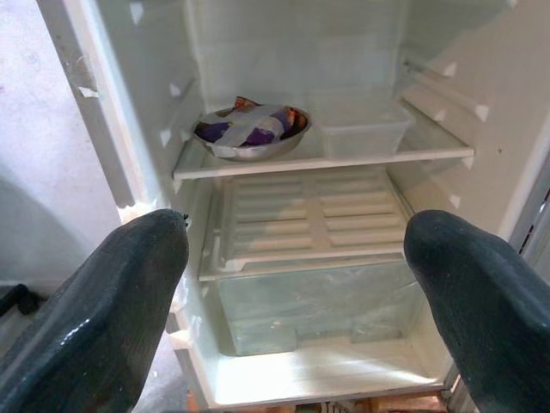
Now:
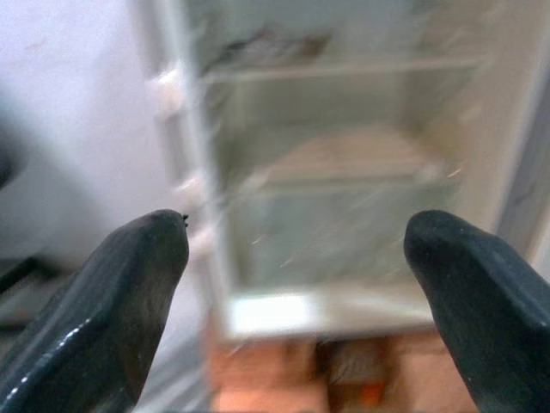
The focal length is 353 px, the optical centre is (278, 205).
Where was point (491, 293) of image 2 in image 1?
on the gripper
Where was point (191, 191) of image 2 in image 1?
hidden
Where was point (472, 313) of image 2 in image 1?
on the gripper
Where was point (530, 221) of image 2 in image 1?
hidden
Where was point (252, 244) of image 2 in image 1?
[234, 316]
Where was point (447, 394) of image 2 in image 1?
out of view
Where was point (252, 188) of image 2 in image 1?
[230, 272]
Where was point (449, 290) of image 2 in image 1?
on the gripper
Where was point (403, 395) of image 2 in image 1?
out of view
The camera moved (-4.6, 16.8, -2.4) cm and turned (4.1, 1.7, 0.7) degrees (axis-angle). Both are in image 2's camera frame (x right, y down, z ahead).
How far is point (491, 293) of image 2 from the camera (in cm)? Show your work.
Match in image 1: it moves with the camera, so can't triangulate
Depth by eye ≈ 6.5 cm
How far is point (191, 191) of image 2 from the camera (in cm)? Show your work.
Match in image 1: hidden, so can't triangulate
Depth by eye ≈ 45.1 cm
